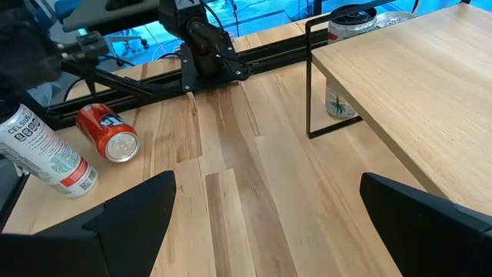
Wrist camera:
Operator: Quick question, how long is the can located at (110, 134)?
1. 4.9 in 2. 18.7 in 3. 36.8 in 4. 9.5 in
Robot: 1
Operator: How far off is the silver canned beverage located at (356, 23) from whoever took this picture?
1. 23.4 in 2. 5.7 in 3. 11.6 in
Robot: 3
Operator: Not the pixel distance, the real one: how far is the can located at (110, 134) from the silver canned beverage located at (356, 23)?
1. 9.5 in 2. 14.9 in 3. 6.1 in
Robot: 2
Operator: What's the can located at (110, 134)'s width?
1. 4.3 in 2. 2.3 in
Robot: 2
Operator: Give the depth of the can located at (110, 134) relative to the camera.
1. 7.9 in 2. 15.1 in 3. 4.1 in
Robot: 2
